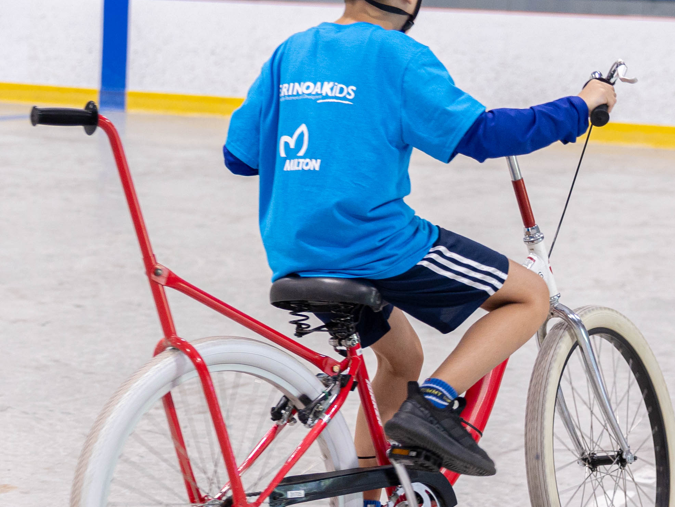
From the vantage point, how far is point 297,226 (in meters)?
3.00

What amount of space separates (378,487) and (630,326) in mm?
739

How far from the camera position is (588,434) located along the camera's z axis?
3510 mm

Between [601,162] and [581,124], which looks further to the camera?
[601,162]

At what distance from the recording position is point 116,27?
15870 millimetres

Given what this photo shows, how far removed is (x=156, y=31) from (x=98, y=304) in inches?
378

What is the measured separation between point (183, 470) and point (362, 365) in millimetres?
387

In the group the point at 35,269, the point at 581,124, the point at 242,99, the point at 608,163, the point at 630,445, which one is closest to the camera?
the point at 581,124

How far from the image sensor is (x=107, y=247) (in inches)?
307

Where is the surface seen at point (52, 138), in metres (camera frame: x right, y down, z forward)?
(-2.12, -0.85, 12.87)

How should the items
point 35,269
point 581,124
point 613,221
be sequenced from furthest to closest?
point 613,221 → point 35,269 → point 581,124

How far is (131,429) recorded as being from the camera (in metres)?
2.80

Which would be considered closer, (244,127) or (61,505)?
(244,127)

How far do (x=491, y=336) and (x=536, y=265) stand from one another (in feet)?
0.80

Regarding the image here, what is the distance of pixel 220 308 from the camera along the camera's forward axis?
2.95 m

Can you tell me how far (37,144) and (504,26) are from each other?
4.49 m

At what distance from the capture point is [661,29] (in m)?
14.4

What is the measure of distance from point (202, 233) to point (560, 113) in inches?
215

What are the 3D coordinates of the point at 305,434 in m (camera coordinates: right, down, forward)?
(-0.06, 0.31, 3.02)

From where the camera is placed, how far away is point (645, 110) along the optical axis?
1430 centimetres

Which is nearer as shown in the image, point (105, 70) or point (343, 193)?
point (343, 193)

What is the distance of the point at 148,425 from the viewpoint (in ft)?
9.68

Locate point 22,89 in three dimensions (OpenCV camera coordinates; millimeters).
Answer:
(-2907, -1511, 16001)
